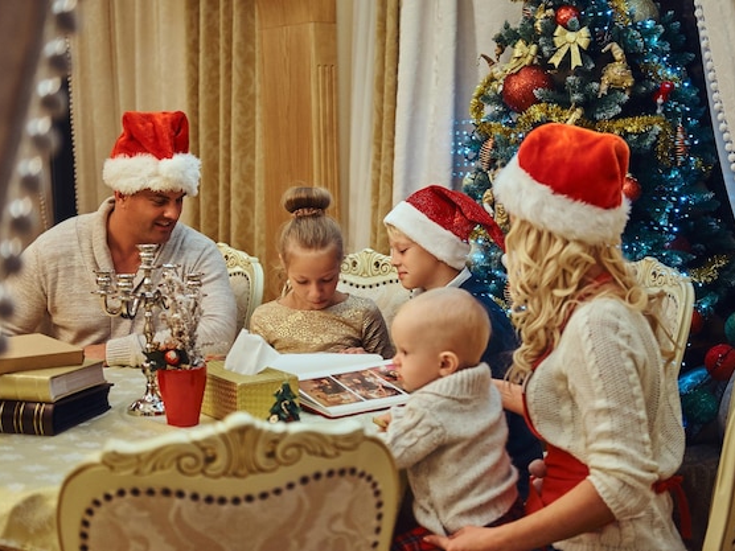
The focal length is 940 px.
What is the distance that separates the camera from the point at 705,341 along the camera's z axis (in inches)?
139

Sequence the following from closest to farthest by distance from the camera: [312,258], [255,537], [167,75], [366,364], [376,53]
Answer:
1. [255,537]
2. [366,364]
3. [312,258]
4. [376,53]
5. [167,75]

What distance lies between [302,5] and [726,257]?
2173mm

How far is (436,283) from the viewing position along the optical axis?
109 inches

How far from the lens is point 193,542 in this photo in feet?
3.99

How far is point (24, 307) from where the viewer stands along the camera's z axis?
2928 millimetres

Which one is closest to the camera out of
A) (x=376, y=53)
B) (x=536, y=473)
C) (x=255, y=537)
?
(x=255, y=537)

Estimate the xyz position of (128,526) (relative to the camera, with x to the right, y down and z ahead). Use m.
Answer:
(-0.31, 0.32, 1.22)

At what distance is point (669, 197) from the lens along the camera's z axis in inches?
127

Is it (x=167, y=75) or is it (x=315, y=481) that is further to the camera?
(x=167, y=75)

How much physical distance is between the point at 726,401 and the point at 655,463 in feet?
5.62

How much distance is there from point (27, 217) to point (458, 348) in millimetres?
1397

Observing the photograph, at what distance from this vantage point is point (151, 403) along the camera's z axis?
214 centimetres

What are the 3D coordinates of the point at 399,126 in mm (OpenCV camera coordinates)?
(141, -650, 4111)

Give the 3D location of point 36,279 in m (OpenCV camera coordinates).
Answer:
(-1.02, 0.01, 2.92)

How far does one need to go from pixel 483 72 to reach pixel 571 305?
7.79 feet

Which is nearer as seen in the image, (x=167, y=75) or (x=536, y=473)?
(x=536, y=473)

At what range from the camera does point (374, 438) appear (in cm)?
124

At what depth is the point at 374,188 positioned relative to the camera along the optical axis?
14.1 feet

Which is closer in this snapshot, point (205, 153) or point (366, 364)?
point (366, 364)

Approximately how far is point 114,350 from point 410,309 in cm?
111

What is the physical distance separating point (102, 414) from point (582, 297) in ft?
3.61

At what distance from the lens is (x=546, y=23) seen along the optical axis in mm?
3168
